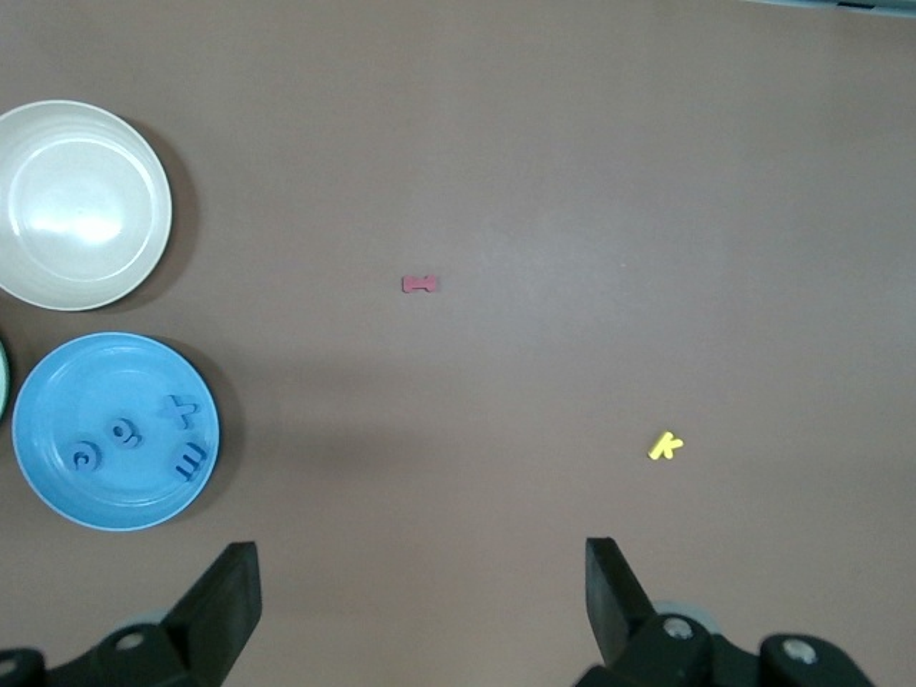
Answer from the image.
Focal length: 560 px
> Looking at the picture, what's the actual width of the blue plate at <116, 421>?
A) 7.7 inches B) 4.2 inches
A)
